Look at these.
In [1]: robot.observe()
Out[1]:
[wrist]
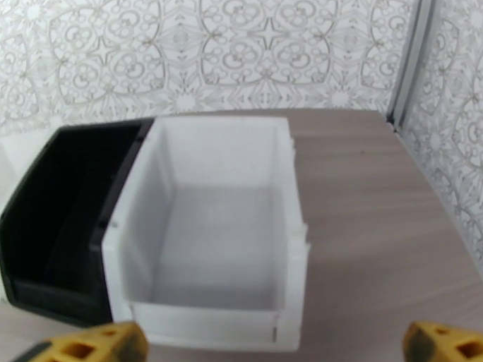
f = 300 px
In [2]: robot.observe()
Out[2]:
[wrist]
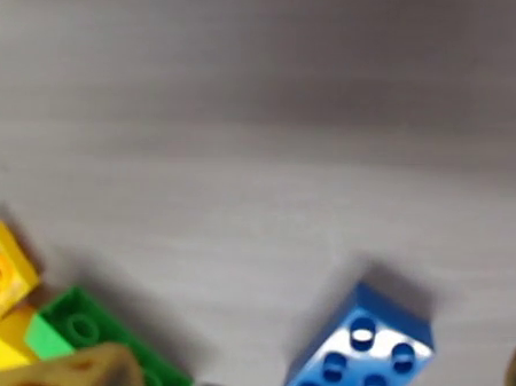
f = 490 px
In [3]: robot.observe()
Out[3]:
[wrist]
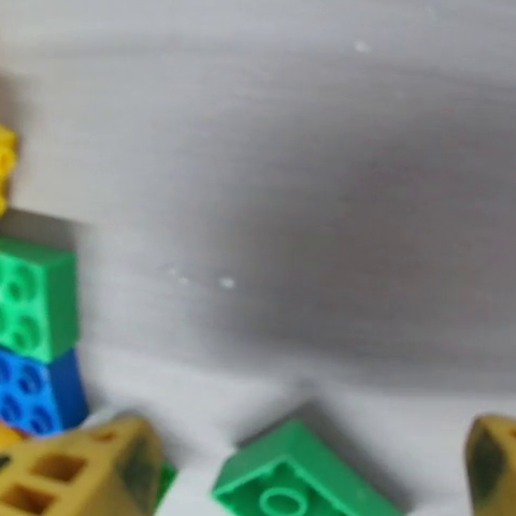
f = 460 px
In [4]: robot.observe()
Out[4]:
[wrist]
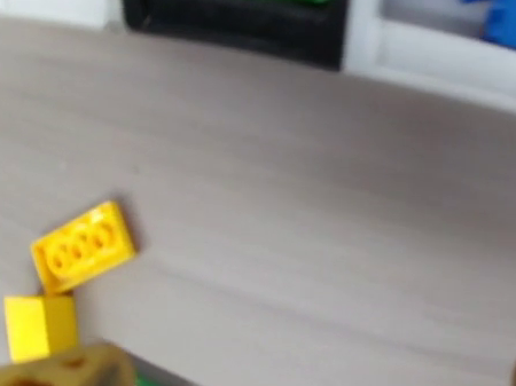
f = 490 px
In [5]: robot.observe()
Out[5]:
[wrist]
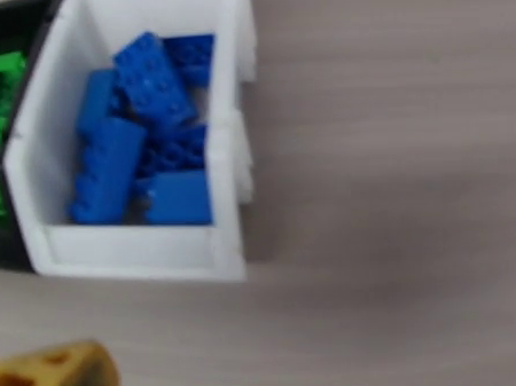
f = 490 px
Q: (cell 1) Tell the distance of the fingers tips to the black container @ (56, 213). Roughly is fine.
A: roughly 11 inches
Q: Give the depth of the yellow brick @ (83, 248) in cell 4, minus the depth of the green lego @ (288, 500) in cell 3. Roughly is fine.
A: 5 inches
